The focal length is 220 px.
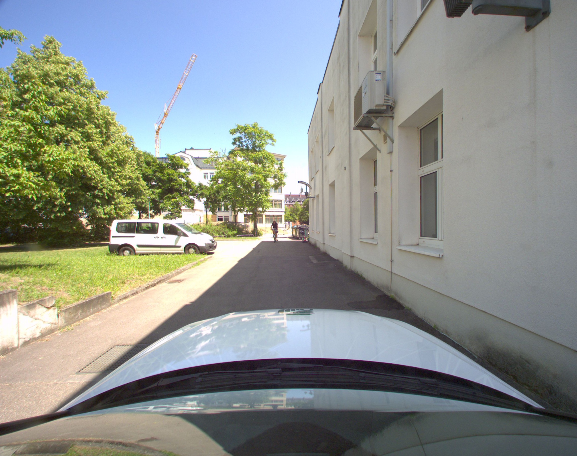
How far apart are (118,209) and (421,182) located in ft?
64.5

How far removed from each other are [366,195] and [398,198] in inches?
80.0

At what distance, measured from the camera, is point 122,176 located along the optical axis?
647 inches

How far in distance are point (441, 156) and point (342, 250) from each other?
4.95 meters

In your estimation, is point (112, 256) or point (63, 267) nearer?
point (63, 267)

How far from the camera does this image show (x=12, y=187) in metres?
4.27

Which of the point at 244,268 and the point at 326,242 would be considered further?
the point at 326,242

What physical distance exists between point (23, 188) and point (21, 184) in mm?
182

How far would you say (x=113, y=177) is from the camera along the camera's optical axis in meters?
16.0

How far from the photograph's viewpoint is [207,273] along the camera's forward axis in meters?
7.12

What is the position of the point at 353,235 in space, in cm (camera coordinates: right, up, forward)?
(187, -25, 661)

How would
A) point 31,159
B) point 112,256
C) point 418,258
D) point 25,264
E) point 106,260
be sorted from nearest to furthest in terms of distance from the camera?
point 418,258
point 31,159
point 25,264
point 106,260
point 112,256

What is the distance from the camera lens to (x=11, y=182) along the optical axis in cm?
497

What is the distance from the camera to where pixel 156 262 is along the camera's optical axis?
26.2 feet

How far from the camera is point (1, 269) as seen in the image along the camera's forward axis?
5001 mm

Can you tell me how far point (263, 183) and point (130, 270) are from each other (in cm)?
2086

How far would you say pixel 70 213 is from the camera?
14.0 m

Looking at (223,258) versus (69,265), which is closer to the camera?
(69,265)

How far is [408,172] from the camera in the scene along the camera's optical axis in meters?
4.21

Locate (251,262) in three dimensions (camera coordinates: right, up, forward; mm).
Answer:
(-1664, -1449, 8848)

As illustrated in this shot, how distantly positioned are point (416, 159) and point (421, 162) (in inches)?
6.2

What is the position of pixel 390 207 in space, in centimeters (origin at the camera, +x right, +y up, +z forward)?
(198, 39, 439)

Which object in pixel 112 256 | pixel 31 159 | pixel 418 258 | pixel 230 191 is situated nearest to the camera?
pixel 418 258
